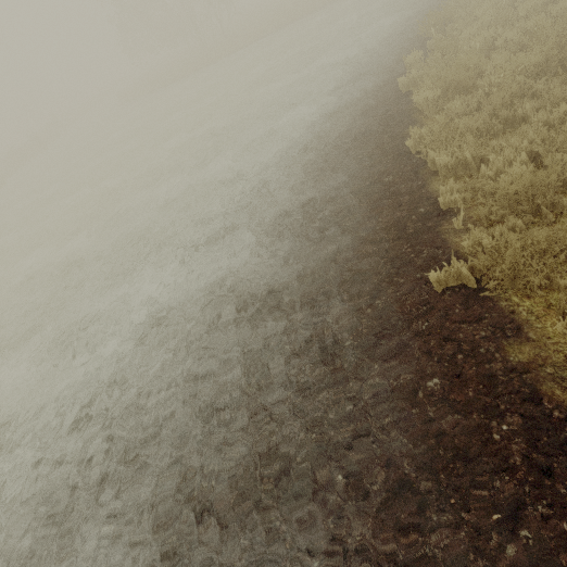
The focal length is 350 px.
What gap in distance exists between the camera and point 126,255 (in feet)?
29.3

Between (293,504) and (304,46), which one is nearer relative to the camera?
(293,504)

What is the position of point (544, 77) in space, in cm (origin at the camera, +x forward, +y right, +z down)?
(557, 422, -333)

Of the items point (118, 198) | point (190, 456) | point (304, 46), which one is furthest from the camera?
point (304, 46)

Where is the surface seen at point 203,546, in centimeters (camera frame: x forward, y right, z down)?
(326, -75, 247)

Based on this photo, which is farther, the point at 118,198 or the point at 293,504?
the point at 118,198

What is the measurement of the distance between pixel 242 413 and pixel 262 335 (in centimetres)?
111

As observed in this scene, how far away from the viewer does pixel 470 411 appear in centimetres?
303

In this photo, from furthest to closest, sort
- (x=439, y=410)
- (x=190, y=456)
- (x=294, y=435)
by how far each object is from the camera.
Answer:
(x=190, y=456)
(x=294, y=435)
(x=439, y=410)

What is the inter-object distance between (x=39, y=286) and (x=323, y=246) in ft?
29.6

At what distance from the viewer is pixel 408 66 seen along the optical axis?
9.01 meters

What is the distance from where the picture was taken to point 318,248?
5600mm

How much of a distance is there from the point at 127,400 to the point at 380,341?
3752 mm

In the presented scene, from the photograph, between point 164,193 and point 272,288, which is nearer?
point 272,288

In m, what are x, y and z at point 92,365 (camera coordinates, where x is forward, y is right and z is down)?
(6.16, -3.35, 1.44)

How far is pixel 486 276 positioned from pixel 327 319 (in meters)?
1.87

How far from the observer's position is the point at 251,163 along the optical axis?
955 cm

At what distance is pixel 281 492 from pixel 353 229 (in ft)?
12.4

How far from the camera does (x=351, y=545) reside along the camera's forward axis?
2.76 m

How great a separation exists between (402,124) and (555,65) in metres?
2.56

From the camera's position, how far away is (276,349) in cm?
453
